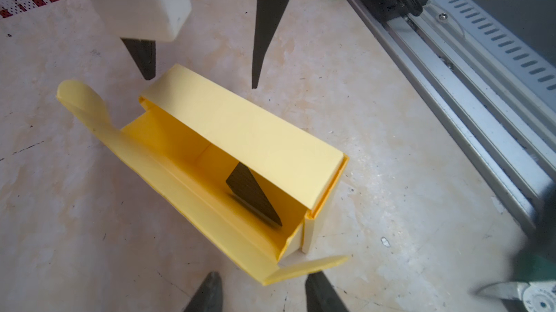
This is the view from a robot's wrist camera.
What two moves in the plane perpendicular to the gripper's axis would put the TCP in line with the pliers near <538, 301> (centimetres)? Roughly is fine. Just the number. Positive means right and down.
(19, 7)

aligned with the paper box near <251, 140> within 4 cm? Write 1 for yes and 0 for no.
1

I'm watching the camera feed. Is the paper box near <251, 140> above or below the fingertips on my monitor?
above

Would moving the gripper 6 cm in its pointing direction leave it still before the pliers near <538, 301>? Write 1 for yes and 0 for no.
0

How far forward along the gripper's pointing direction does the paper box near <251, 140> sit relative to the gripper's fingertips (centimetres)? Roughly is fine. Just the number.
7

